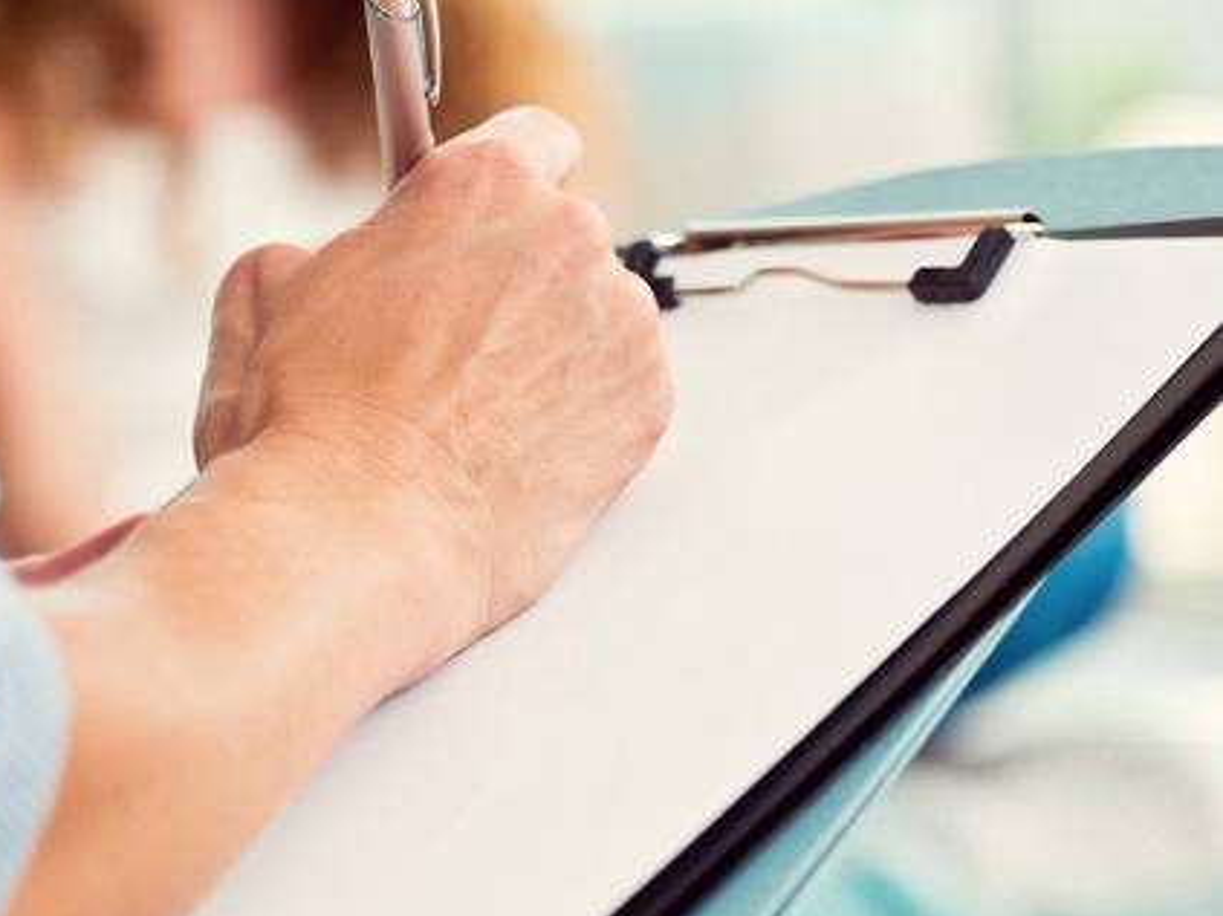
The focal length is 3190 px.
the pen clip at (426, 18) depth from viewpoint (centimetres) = 74.3
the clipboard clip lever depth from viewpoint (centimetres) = 80.6
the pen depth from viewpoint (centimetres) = 71.4
